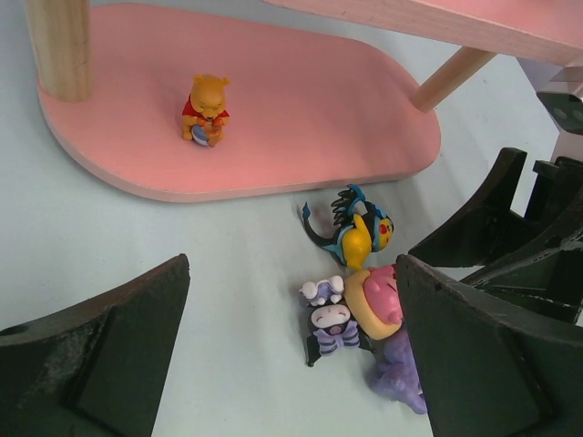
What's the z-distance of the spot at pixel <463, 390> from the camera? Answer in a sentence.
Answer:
The distance from the camera to the spot at pixel <463, 390> is 9.1 cm.
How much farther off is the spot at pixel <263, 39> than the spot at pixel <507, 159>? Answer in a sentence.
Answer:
From the camera, the spot at pixel <263, 39> is more distant than the spot at pixel <507, 159> by 6.2 cm.
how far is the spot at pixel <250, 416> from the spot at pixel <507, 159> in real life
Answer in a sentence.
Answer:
From the spot at pixel <507, 159> to the spot at pixel <250, 416> it is 26.8 cm.
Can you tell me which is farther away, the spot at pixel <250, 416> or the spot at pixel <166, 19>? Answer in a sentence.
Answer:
Of the spot at pixel <250, 416> and the spot at pixel <166, 19>, the more remote from the camera is the spot at pixel <166, 19>.
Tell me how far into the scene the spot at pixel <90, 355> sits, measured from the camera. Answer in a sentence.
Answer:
The spot at pixel <90, 355> has a depth from the camera of 7.9 cm.
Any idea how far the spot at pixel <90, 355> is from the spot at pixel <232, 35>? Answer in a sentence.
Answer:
The 3D distance between the spot at pixel <90, 355> and the spot at pixel <232, 35> comes to 31.7 cm.
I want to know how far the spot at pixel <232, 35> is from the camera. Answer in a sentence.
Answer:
The spot at pixel <232, 35> appears at a camera distance of 32.4 cm.
